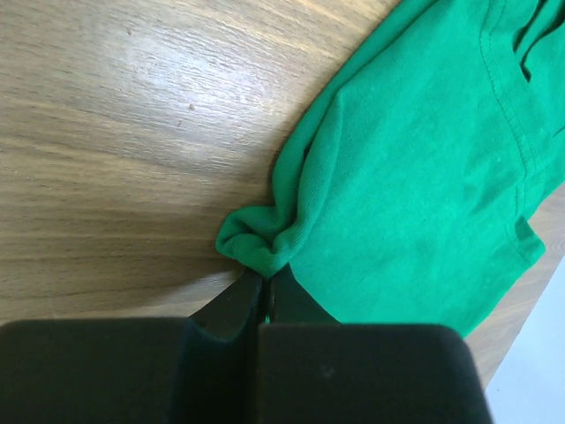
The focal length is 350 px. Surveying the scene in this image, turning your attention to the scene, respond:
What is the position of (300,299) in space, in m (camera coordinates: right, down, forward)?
(0.004, 0.022, 0.092)

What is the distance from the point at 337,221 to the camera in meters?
0.161

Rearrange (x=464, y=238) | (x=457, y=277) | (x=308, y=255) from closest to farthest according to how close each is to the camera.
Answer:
(x=308, y=255) → (x=464, y=238) → (x=457, y=277)

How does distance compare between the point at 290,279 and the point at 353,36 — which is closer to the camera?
the point at 290,279

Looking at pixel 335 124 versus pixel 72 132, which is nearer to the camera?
pixel 72 132

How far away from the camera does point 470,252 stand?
0.260 meters

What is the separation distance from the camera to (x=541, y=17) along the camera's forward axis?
0.186 metres

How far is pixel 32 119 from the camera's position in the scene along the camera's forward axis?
89 mm

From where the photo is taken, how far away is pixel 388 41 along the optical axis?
0.470ft

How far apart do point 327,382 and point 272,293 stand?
2.70 inches

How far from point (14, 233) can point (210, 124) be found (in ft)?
0.217

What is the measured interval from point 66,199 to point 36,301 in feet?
0.117

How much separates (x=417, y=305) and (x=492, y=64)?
0.513 feet

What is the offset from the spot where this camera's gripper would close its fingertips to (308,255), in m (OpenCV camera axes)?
(0.017, 0.002, 0.011)

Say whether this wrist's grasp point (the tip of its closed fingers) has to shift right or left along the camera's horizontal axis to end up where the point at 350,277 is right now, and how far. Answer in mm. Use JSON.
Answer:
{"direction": "right", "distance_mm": 41}

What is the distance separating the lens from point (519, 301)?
0.463 meters

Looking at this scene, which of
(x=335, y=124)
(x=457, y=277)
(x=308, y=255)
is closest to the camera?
(x=335, y=124)

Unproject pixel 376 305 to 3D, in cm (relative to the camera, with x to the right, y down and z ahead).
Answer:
(5.6, 5.4, 21.2)

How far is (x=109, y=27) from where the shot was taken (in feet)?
0.296

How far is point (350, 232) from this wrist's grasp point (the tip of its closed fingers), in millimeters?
44

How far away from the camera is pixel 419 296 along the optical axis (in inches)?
9.41

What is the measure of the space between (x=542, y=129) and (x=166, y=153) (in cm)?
24.7

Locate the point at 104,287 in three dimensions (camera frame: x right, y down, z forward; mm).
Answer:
(-63, 25, 119)

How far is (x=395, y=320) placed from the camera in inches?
9.20

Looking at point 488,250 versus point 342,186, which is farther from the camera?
point 488,250

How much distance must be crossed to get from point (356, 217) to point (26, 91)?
5.25 inches

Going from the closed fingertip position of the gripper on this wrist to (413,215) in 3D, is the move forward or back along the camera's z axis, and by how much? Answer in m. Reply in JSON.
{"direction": "forward", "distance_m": 0.047}
